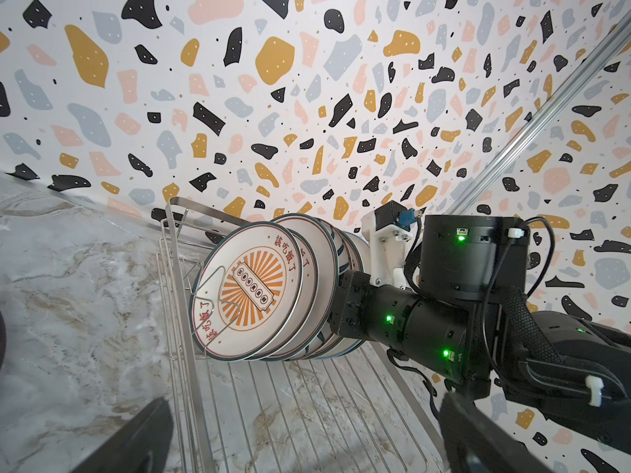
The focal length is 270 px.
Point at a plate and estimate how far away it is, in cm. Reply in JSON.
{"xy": [248, 282], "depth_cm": 37.1}
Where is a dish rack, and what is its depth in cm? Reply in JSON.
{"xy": [303, 423], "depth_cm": 38.5}
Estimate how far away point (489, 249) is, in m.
0.195
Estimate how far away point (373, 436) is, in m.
0.448
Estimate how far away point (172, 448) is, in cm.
27.1
